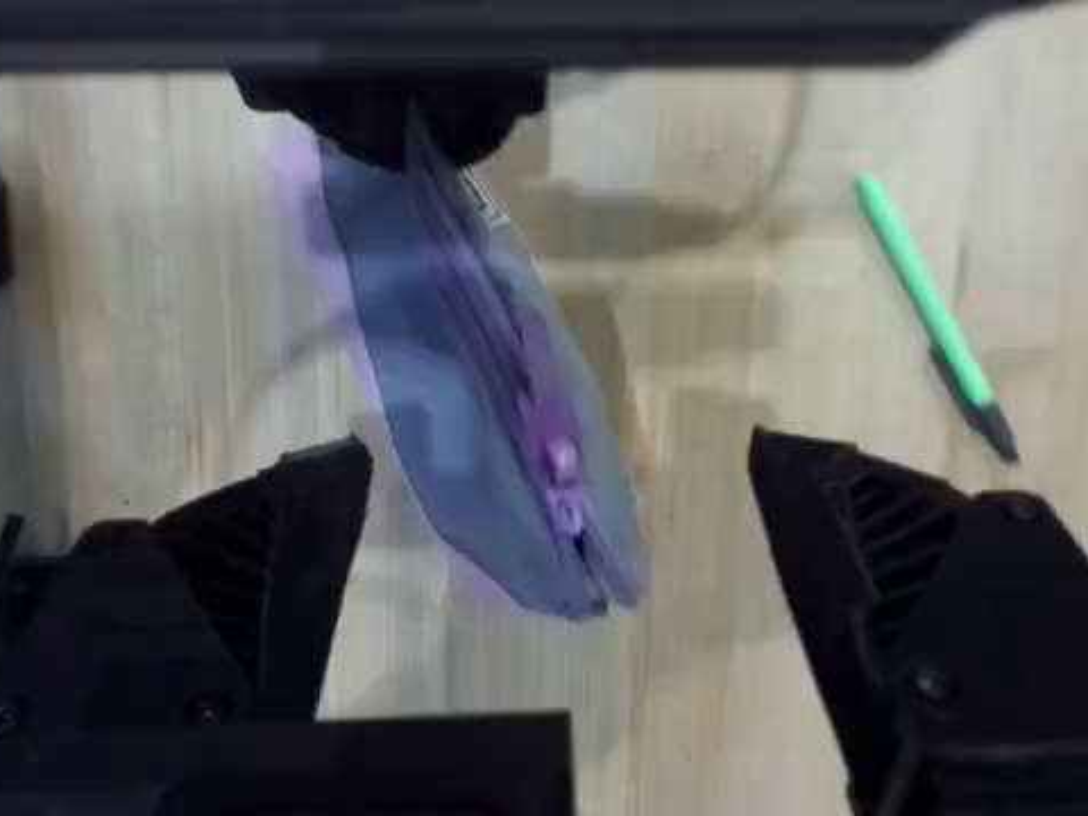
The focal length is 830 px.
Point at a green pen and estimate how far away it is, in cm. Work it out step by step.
Location: (957, 363)
Edges: (863, 176), (1006, 462)
Span in the image = √((1006 − 863)² + (462 − 176)²) = 320 px
True span ≈ 14.5 cm
Distance from the camera = focal length × true span / span in the image = 830 × 14.5 / 320 = 37.6 cm
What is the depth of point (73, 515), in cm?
37.5
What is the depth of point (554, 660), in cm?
39.4
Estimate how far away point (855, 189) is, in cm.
35.6
